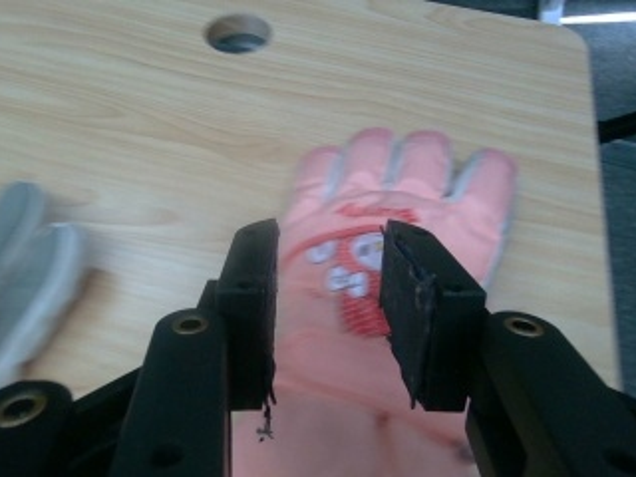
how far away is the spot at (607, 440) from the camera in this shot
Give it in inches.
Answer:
2.0 inches
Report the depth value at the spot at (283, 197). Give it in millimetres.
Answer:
241 millimetres
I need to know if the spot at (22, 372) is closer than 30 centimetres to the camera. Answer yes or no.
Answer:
yes
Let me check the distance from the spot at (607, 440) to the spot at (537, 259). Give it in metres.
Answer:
0.197 metres
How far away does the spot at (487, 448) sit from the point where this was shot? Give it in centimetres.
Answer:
6.8 centimetres
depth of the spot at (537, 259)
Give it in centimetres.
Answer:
23.1 centimetres
